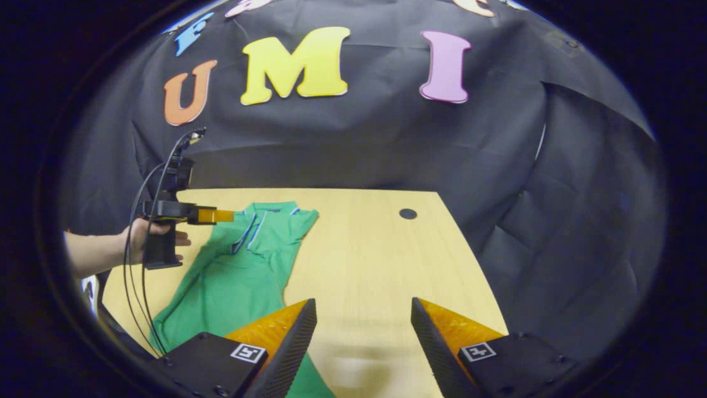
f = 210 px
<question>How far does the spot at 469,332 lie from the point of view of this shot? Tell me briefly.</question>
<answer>Around 74 mm.</answer>
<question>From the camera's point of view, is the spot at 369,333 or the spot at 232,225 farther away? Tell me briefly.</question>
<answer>I'd go with the spot at 232,225.</answer>
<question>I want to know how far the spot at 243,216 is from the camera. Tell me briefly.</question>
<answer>I'd say 551 mm.</answer>
